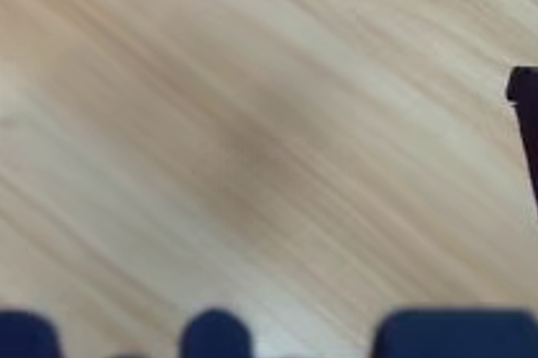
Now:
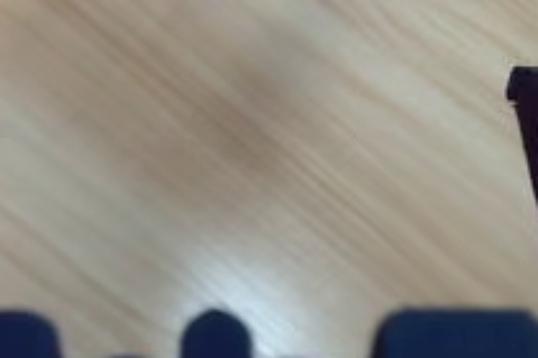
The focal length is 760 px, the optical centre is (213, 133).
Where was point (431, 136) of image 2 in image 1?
[407, 126]
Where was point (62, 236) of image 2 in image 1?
[74, 216]
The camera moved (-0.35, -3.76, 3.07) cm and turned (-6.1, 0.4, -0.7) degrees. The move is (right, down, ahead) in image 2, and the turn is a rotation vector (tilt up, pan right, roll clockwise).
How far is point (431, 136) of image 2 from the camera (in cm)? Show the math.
In image 1: (407, 126)
Lens distortion: small
With the camera's turn undone = (407, 126) rotated by (6.1, -0.4, 0.7) degrees = (403, 47)
Shift in y = 47 - 136 = -89 px
Pixels from centre = 47 - 133 = -86 px
Depth = (focal length * move down - pixels from centre * move ahead) / shift = (760 * (-3.76) - (-86) * 3.07) / (-89) = (-2857.6 - (-264.02)) / (-89) = -2593.58 / (-89) = 29.1 cm
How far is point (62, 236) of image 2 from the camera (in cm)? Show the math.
In image 1: (74, 216)
Lens distortion: small
With the camera's turn undone = (74, 216) rotated by (6.1, -0.4, 0.7) degrees = (69, 133)
Shift in y = 133 - 236 = -103 px
Pixels from centre = 133 - 133 = 0 px
Depth = (focal length * move down - pixels from centre * move ahead) / shift = (760 * (-3.76) - 0 * 3.07) / (-103) = (-2857.6 - 0) / (-103) = -2857.6 / (-103) = 27.7 cm
